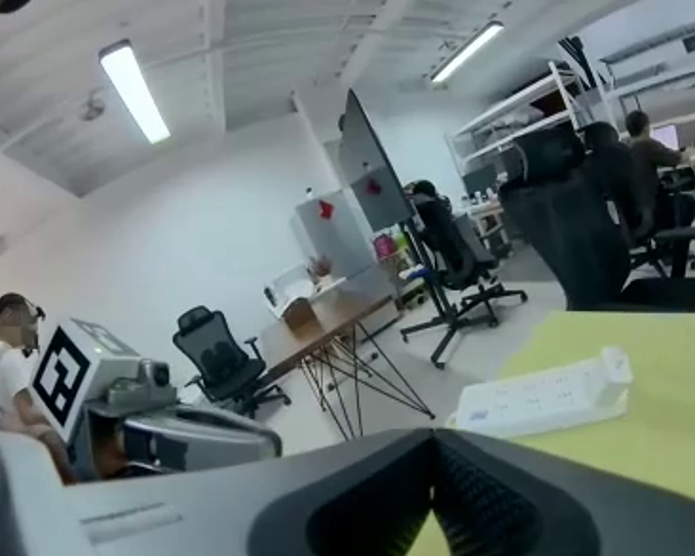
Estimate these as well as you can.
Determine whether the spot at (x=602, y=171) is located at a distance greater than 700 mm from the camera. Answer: Yep
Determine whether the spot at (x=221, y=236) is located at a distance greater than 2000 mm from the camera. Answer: Yep
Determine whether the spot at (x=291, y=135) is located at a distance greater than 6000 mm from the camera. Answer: Nope
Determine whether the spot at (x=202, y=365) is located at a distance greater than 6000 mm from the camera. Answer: Nope
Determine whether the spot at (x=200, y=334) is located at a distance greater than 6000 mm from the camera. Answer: Nope
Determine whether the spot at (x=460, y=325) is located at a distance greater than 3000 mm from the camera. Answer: Nope
